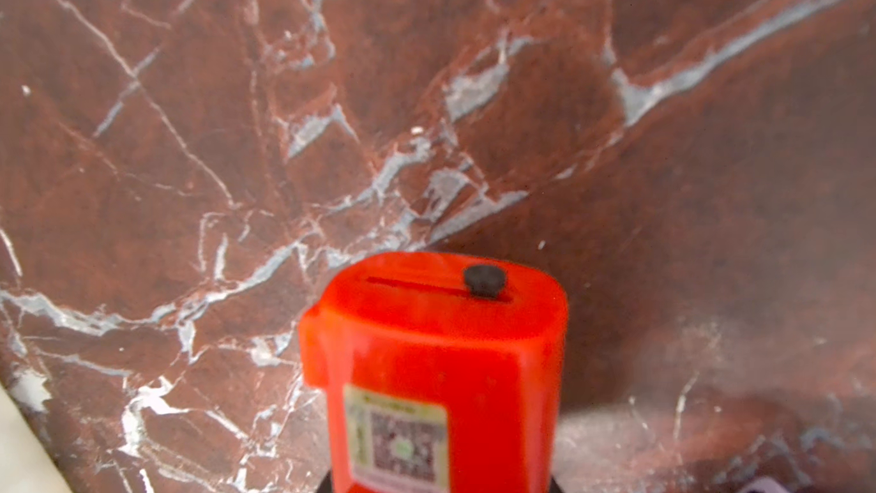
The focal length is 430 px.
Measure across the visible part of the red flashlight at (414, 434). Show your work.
Actual size: about 3.2 cm
Endpoints: (329, 434), (553, 434)
Size in the image = 553 - 329 = 224 px
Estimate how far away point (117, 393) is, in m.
0.136
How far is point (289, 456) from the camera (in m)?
0.129
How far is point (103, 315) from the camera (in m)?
0.124
